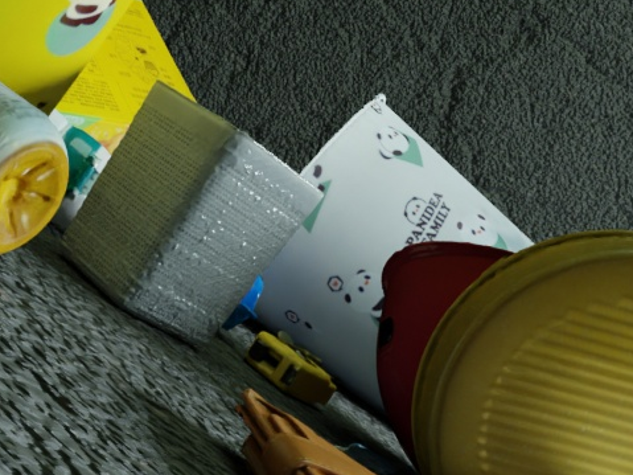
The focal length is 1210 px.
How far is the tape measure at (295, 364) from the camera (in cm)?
79.0
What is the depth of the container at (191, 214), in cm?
68.7
